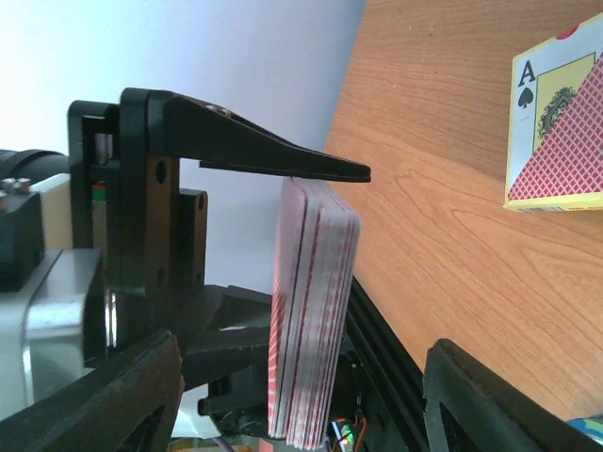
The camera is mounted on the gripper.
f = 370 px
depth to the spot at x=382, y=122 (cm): 39.0
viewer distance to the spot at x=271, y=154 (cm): 12.8
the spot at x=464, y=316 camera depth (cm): 25.6
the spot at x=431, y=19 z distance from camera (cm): 33.0
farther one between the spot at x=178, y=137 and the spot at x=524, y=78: spot at x=524, y=78
